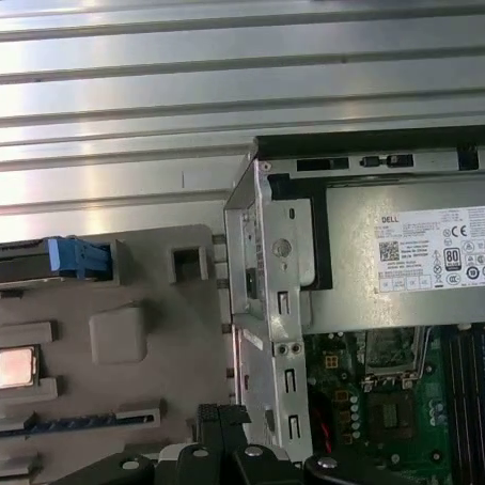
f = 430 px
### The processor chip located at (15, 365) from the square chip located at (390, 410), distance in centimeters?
32.0 centimetres

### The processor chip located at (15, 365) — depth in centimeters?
35.5 centimetres

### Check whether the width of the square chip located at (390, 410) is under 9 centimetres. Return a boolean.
True

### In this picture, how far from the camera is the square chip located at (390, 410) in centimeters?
35.8 centimetres

